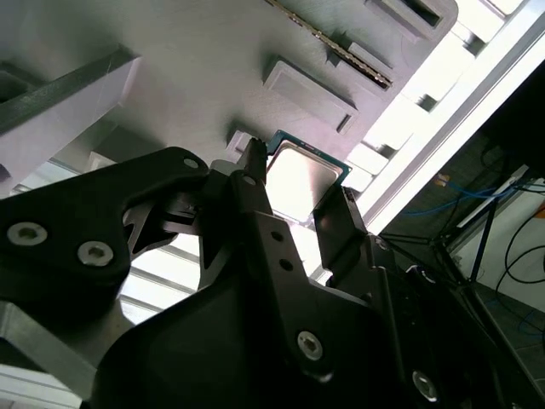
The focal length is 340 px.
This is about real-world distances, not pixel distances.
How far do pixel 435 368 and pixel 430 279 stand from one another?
44 mm

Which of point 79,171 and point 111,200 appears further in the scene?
point 79,171

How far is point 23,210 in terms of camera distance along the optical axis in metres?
0.066

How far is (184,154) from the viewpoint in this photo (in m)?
0.110

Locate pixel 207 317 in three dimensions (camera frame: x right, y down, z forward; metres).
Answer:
(-0.013, 0.023, 0.067)

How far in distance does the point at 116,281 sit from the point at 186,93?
0.165 metres

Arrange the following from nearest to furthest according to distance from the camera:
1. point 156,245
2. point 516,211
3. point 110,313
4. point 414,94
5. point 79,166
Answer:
1. point 110,313
2. point 156,245
3. point 414,94
4. point 79,166
5. point 516,211

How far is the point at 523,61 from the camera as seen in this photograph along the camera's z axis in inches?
8.02

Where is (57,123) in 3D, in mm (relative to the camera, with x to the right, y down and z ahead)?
(-84, -31, 131)

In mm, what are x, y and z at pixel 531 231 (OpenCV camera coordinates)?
(923, 103, 1184)

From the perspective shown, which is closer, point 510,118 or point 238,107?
point 238,107

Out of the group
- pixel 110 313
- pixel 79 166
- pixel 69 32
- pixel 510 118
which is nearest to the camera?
pixel 110 313

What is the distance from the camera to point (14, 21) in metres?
0.184

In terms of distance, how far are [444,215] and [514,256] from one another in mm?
289

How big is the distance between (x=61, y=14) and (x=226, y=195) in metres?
0.160

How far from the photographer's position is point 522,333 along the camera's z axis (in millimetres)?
1661

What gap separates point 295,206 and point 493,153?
1.271 meters

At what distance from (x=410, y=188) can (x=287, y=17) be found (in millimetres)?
150

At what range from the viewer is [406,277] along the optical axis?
0.370 feet

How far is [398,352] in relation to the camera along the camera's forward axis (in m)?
0.072

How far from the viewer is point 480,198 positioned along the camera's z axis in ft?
3.415

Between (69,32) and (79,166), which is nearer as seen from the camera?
(69,32)

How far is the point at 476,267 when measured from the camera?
1025 millimetres
